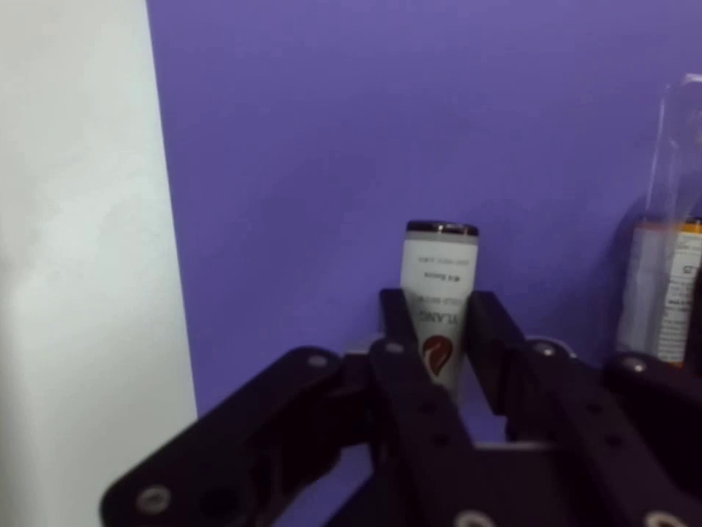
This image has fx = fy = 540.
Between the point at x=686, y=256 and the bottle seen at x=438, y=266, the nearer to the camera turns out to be the bottle seen at x=438, y=266.
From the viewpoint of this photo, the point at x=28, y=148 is 22 cm away.
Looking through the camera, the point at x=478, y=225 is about 23 cm away.
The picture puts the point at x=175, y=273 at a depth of 22 cm.
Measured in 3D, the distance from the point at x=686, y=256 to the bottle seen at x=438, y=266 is 11 cm.
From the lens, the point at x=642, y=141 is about 23 cm away.
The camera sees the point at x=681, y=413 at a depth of 11 cm.
